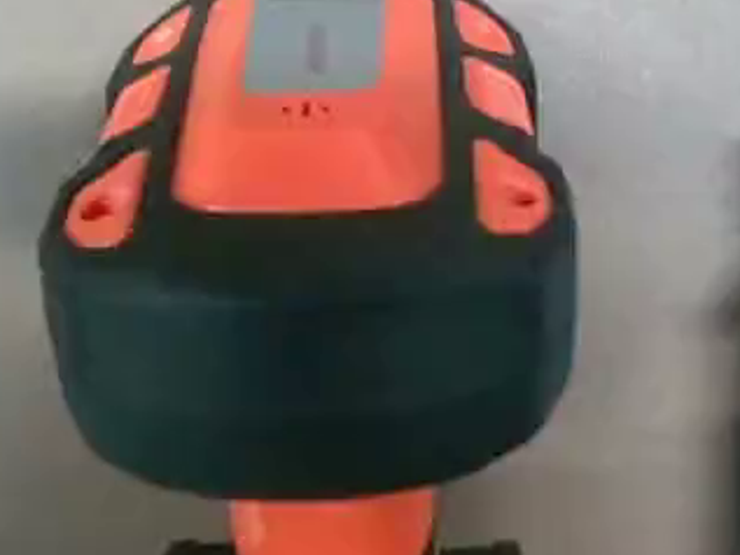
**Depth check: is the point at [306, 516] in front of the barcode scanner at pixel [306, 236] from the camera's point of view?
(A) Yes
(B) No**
B

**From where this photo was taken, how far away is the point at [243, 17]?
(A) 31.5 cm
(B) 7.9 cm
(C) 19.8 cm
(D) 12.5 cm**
D

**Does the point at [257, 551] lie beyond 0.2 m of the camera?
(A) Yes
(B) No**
B

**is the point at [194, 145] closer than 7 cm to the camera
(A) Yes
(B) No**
B

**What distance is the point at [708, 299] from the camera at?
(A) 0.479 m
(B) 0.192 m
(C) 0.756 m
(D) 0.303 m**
B

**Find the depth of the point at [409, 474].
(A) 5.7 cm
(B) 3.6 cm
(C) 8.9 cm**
C

